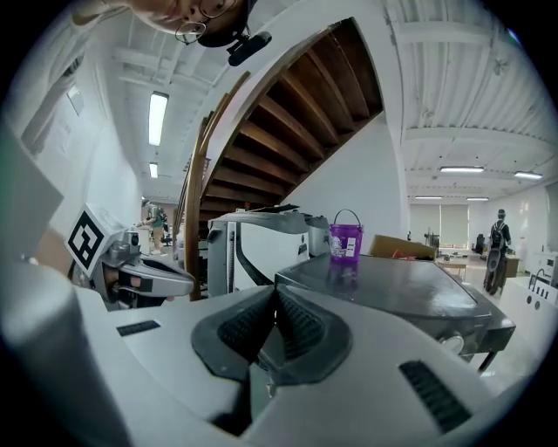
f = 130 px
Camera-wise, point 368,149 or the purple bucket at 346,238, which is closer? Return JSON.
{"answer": "purple bucket at 346,238"}
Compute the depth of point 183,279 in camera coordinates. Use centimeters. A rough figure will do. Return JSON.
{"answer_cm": 15}
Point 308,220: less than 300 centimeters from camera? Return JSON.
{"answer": true}
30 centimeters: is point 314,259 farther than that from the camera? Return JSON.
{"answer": true}
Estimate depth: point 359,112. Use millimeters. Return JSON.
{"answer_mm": 1193}
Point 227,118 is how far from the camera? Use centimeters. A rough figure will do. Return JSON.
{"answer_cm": 108}
